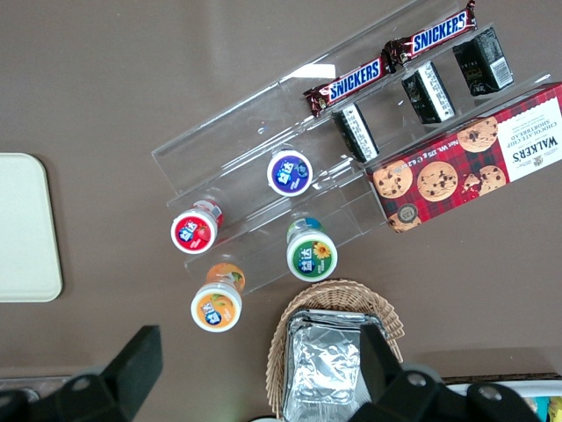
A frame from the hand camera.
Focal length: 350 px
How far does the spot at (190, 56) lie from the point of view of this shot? 54.5 cm.
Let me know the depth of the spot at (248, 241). 58.7 cm.
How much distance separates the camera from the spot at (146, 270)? 61.4 cm.
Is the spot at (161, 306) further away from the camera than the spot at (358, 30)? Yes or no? Yes.
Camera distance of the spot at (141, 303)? 62.8 cm.
